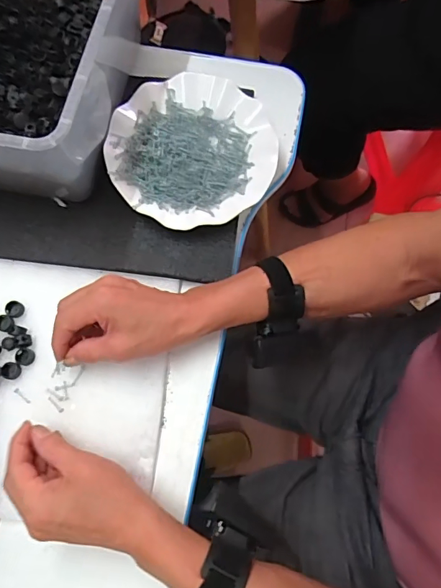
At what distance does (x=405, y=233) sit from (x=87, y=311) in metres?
0.29

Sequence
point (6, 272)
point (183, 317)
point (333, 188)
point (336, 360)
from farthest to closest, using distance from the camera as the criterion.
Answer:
point (333, 188) > point (336, 360) > point (6, 272) > point (183, 317)

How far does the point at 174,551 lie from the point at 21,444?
0.16 meters

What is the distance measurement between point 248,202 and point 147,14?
127.6 cm

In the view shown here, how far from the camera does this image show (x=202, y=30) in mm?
1513

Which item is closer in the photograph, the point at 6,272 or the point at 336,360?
the point at 6,272

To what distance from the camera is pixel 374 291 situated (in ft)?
1.38

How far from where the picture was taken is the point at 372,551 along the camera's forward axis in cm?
48.1

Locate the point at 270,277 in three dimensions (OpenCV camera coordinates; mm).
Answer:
(48, -16, 427)

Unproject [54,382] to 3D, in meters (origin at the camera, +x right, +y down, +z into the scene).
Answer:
(-0.166, 0.089, 0.444)

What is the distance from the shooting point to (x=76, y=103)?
0.36 metres

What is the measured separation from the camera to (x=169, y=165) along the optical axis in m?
0.47

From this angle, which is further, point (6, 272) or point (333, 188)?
point (333, 188)

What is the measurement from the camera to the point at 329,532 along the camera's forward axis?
51.4cm

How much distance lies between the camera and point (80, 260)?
0.48m

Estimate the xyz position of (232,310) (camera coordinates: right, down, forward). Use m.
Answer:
(0.011, 0.016, 0.421)

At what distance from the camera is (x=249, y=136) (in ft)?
1.65

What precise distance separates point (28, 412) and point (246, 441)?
2.258ft

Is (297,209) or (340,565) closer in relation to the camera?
(340,565)

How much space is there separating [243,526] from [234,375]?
21.1cm

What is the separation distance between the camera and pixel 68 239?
47.8 centimetres

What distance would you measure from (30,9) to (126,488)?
21.57 inches

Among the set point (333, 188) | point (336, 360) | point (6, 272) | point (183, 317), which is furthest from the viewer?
point (333, 188)
